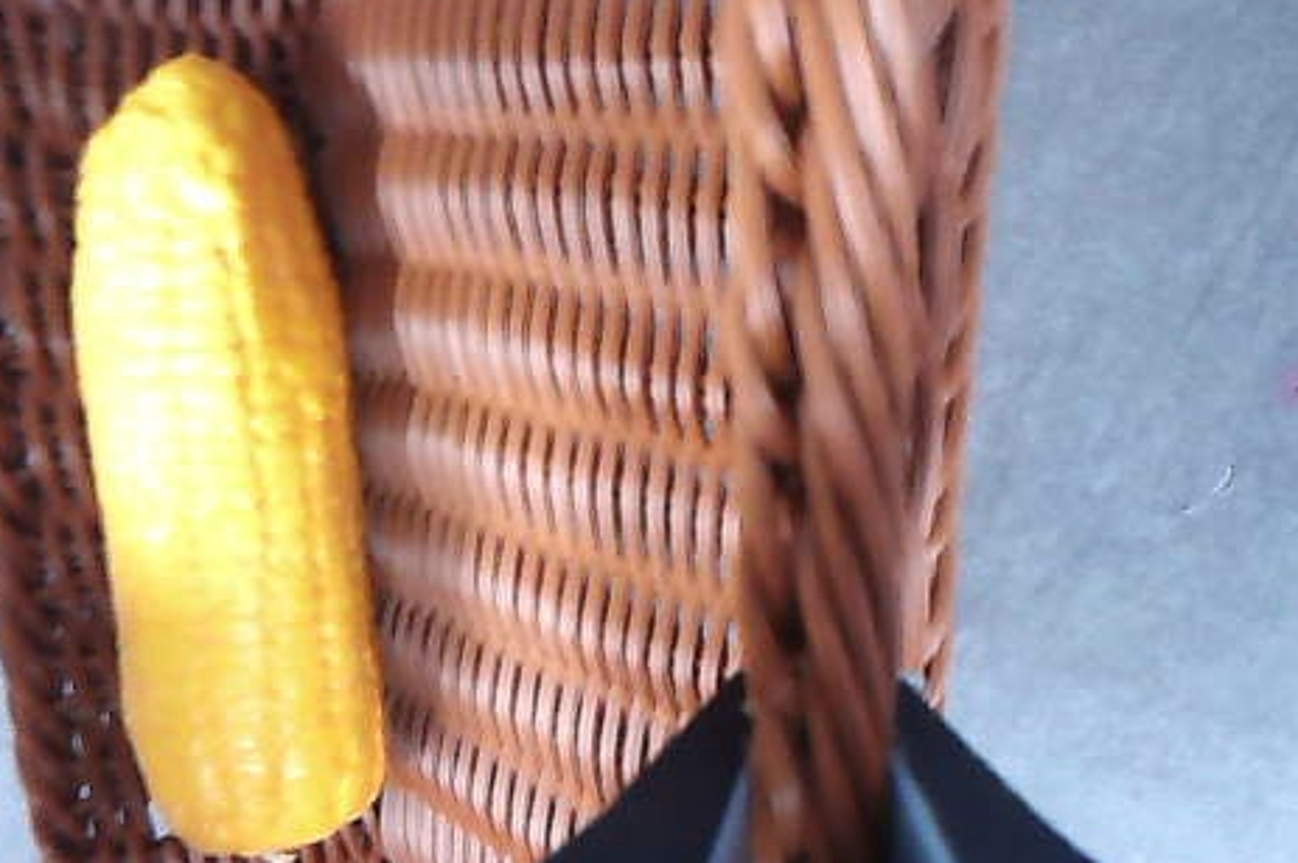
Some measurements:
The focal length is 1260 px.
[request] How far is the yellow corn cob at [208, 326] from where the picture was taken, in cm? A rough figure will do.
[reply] 21 cm
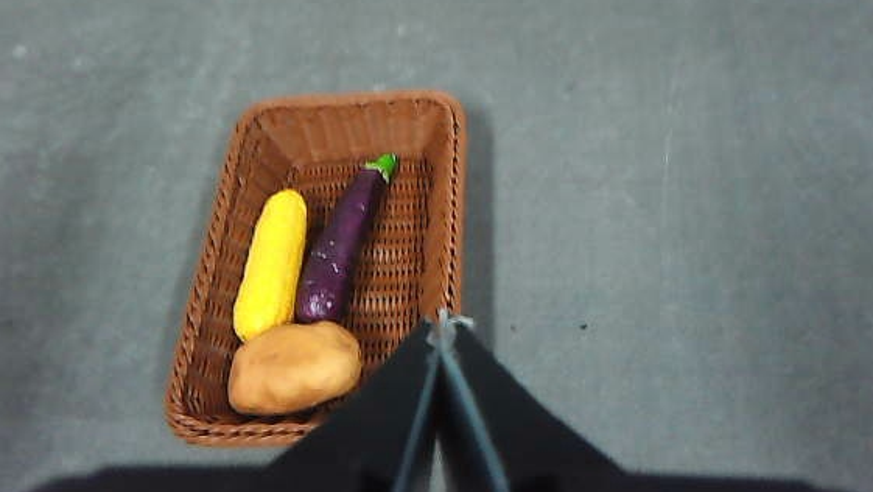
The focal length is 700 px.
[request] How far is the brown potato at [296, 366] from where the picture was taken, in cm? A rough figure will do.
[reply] 46 cm
